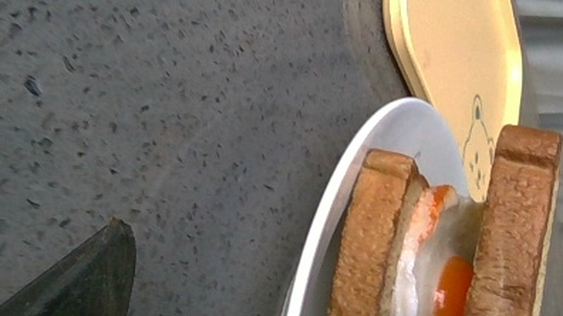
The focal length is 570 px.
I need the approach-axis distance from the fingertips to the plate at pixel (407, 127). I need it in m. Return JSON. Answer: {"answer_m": 0.109}
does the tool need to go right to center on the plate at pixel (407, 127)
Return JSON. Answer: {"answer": true}
